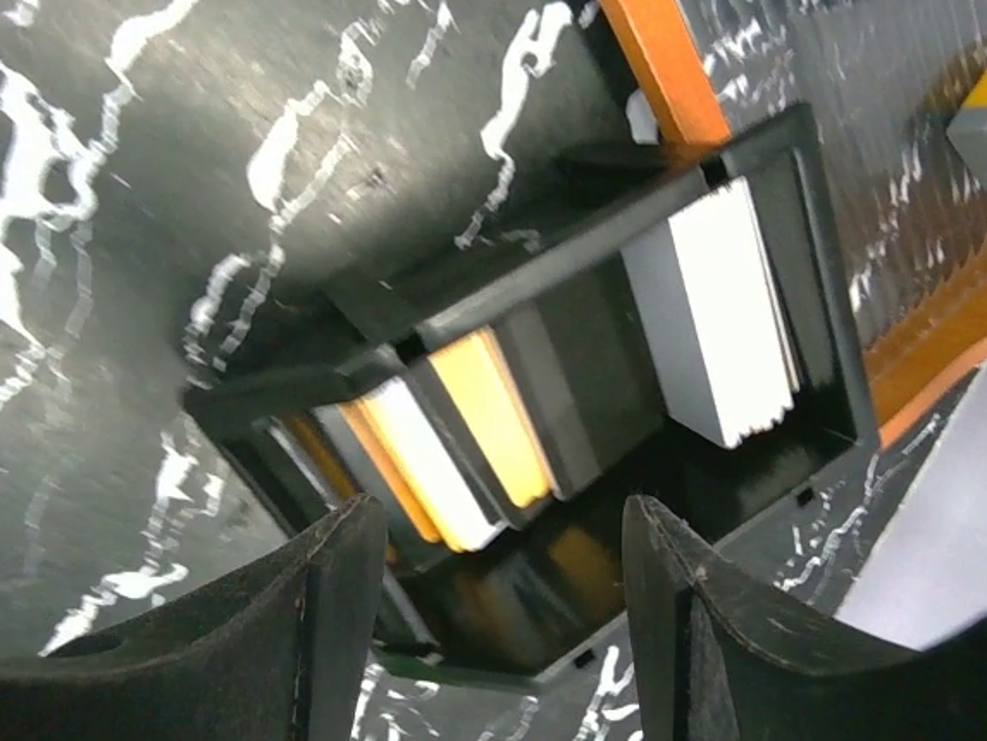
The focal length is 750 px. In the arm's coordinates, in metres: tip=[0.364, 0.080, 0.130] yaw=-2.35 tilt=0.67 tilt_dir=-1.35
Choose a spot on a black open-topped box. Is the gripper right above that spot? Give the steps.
Black open-topped box: at (498, 612)
Going straight down, the gripper lands at: (373, 372)
Error right in the picture ~ 0.026 m
Error up in the picture ~ -0.073 m
Picture right, in the arm's axes = (cos(yaw), sin(yaw)) = (cos(-2.35), sin(-2.35)) = (-0.703, -0.711)
Picture up, in the arm's axes = (-sin(yaw), cos(yaw)) = (0.711, -0.703)
Move = error right * picture right + error up * picture up = 0.026 * (-0.703, -0.711) + (-0.073) * (0.711, -0.703) = (-0.070, 0.033) m
Goal = tip + move = (0.364, 0.080) + (-0.070, 0.033) = (0.294, 0.113) m
Distance to move = sqrt((-0.070)**2 + 0.033**2) = 0.077 m
Lined up (within 0.02 m)? 0.077 >= 0.02, so no
